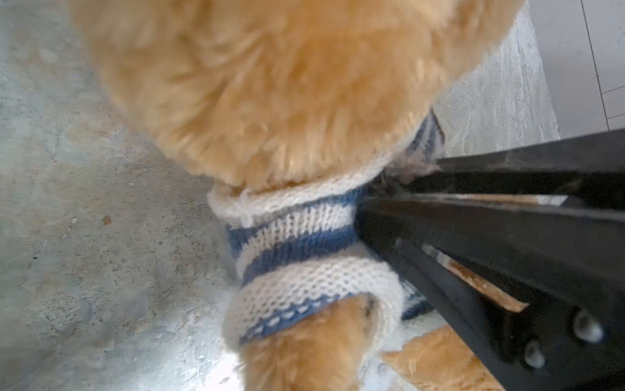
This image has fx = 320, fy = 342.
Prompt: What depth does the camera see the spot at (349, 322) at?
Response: Approx. 0.082 m

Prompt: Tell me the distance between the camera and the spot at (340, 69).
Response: Approx. 0.064 m

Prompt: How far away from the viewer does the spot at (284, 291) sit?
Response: Approx. 0.079 m

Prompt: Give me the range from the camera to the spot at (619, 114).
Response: Approx. 0.518 m

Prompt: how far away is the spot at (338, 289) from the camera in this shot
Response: Approx. 0.081 m

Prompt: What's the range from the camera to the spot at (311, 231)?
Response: Approx. 0.088 m

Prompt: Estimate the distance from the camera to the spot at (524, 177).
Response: Approx. 0.086 m

